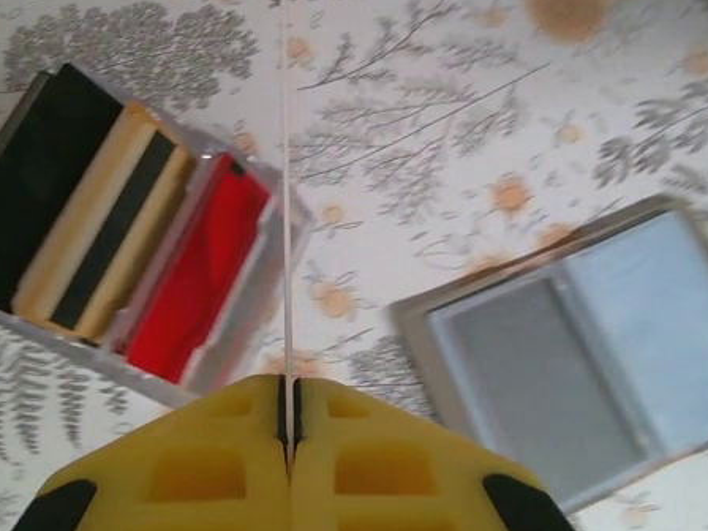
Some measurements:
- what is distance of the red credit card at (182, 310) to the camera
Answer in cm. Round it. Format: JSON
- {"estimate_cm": 24}
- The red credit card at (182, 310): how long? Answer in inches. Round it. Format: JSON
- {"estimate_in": 3}
